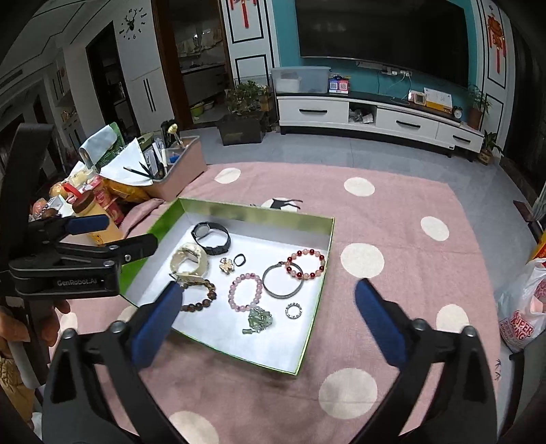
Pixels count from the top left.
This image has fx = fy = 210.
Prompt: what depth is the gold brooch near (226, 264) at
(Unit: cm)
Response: 31.5cm.

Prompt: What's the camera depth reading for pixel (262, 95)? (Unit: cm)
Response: 168.8cm.

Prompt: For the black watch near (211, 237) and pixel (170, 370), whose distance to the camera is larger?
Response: The black watch near (211, 237).

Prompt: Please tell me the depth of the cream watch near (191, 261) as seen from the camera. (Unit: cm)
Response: 33.9cm.

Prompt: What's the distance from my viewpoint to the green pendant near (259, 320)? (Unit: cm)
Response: 25.1cm.

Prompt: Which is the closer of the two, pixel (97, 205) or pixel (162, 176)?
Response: Pixel (97, 205).

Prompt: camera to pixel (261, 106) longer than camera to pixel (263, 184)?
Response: Yes.

